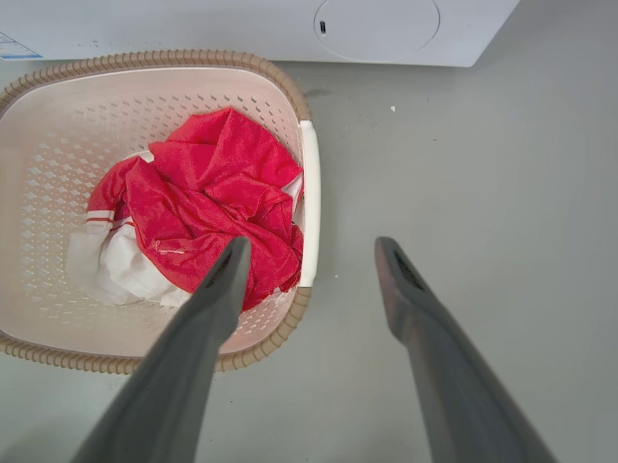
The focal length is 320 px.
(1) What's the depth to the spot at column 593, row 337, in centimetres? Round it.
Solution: 34
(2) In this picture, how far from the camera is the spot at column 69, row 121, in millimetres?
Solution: 313
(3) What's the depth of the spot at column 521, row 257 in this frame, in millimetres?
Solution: 353
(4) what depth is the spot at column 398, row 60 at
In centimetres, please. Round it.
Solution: 35
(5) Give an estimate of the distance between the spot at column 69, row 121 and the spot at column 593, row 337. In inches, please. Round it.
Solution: 24
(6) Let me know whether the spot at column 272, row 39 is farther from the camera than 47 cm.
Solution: no
